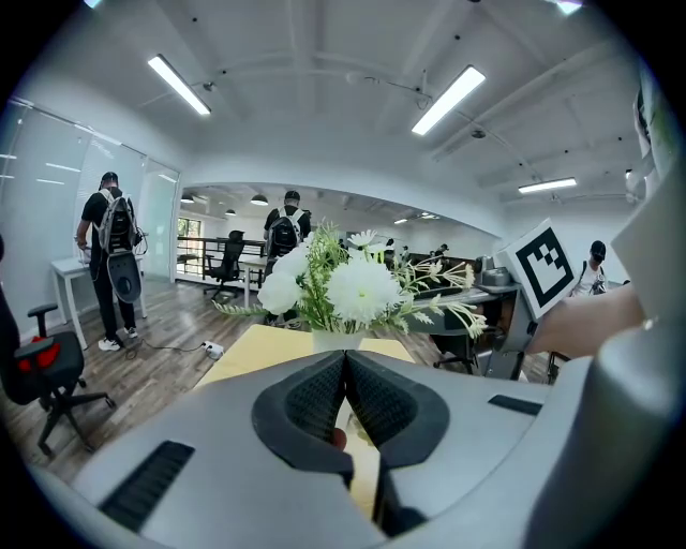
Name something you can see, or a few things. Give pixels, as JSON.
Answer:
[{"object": "vase", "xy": [338, 340]}, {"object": "flowers", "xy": [343, 284]}]

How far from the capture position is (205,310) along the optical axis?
80.04 inches

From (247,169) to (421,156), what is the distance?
158.42 inches

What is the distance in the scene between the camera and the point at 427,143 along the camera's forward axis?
303.8 centimetres

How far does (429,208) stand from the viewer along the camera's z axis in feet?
11.404

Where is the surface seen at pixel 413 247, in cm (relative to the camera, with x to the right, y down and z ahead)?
(246.5, -85.6, 562.2)

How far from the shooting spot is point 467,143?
229.2cm

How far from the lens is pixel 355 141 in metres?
3.008

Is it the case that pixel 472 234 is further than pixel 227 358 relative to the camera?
Yes

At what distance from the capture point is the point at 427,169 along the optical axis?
3.343m

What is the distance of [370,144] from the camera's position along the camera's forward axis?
306.5 centimetres

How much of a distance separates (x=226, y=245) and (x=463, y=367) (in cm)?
394.5

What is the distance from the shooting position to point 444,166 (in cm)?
338.1

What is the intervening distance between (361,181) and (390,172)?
2.436ft

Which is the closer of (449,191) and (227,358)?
(227,358)

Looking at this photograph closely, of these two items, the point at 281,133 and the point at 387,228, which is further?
the point at 387,228

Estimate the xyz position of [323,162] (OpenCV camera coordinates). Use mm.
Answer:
(-469, -2273, 3018)

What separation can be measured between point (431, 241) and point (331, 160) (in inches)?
180.45
